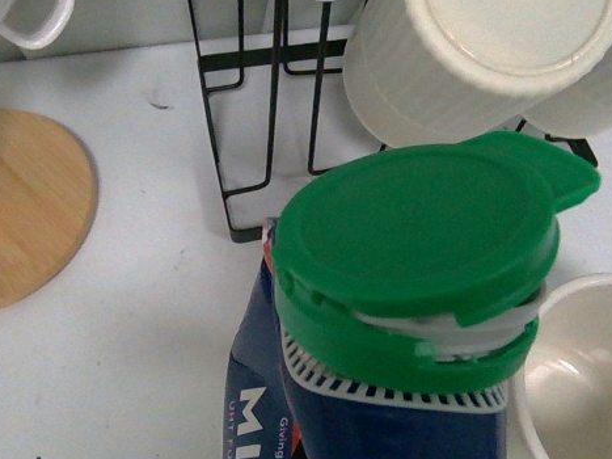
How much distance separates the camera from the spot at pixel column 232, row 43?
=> Looks like 35.4 cm.
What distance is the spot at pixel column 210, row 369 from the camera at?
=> Estimated at 25.7 cm.
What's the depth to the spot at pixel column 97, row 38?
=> It's 33.3 cm away.
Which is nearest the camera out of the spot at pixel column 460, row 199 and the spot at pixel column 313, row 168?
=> The spot at pixel column 460, row 199 is nearer the lens.
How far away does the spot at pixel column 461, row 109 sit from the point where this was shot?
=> That's 18.6 cm.
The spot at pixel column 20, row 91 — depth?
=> The depth is 32.6 cm.
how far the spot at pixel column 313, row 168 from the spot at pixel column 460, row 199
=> Roughly 24.2 cm in a straight line.
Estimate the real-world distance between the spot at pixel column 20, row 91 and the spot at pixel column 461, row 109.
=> approx 27.5 cm
